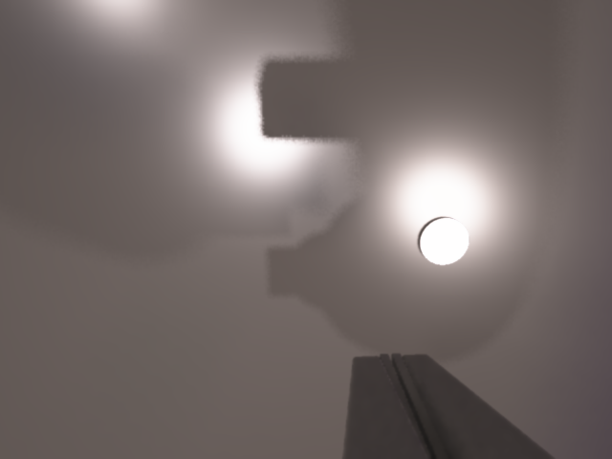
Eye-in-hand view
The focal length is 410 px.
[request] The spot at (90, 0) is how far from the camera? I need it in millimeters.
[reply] I'd estimate 147 millimeters.
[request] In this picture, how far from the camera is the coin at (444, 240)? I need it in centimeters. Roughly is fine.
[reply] Maybe 17 centimeters.
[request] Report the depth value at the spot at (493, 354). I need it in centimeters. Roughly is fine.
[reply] 19 centimeters or so.
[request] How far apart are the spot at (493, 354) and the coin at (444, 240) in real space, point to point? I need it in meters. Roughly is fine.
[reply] Around 0.06 meters.
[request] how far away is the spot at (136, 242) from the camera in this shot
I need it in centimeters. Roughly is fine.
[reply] Depth: 17 centimeters.
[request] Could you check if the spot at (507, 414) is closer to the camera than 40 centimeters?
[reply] Yes.
